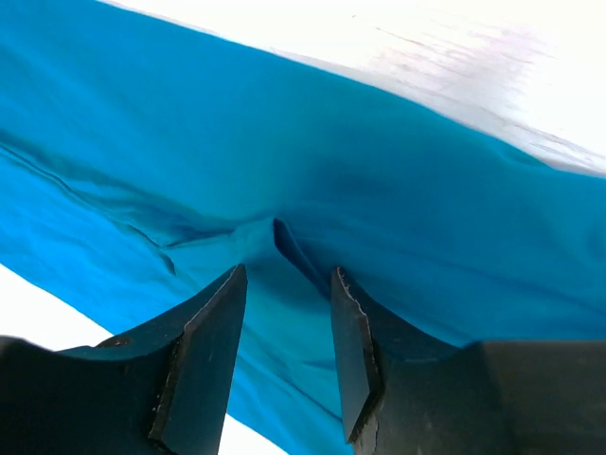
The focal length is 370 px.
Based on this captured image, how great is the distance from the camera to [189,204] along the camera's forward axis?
0.198m

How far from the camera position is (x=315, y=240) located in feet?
0.566

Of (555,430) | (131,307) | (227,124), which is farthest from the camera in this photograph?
(131,307)

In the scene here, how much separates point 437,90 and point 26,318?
38.5 centimetres

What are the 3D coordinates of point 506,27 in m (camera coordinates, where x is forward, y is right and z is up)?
(0.116, 0.064, 0.065)

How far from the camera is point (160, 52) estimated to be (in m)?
0.173

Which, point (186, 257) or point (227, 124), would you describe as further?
point (186, 257)

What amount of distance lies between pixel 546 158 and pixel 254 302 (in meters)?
0.141

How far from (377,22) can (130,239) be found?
0.179 m

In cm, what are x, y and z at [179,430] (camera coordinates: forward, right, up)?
(7.2, -2.4, -3.9)

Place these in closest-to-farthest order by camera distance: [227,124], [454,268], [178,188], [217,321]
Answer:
[217,321] → [454,268] → [227,124] → [178,188]

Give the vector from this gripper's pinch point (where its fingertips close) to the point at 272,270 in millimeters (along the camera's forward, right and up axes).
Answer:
(29, -9, -1)

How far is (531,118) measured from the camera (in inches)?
4.79

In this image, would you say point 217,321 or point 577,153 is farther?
point 577,153

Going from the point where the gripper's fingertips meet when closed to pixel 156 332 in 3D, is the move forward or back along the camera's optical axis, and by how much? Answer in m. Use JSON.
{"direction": "back", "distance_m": 0.069}

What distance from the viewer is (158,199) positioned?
0.677 feet

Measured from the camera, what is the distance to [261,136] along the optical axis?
0.540ft

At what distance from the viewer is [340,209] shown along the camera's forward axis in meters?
0.162

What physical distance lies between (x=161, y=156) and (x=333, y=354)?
0.135 meters

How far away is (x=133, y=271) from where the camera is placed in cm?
23.7

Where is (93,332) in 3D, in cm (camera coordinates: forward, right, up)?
(29.1, -16.7, -7.8)

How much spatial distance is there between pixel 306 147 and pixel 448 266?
76 millimetres

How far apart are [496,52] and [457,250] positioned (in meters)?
0.071

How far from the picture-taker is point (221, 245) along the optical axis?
189mm

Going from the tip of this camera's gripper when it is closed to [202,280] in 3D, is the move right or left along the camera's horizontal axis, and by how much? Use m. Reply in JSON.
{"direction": "left", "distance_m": 0.050}

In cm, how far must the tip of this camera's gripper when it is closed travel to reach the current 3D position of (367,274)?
3.9

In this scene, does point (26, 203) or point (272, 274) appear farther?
point (26, 203)
